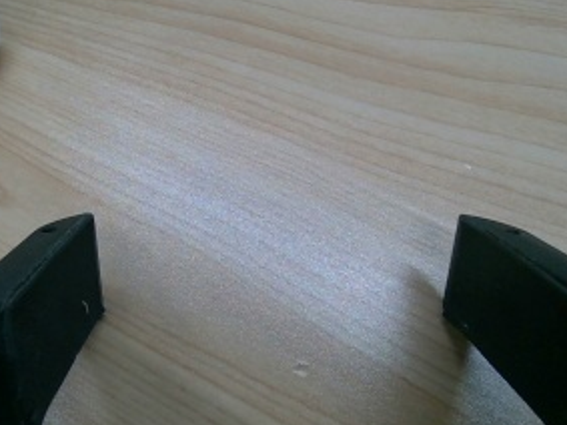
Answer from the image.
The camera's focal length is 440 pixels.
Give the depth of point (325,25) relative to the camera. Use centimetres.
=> That's 15.2cm.
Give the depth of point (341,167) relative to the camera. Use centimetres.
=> That's 12.5cm.
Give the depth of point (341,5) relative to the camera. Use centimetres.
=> That's 15.7cm.
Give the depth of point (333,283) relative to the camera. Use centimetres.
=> That's 11.0cm.
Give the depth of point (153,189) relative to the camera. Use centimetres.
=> That's 12.0cm.
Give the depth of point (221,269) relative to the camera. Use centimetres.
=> That's 11.0cm.
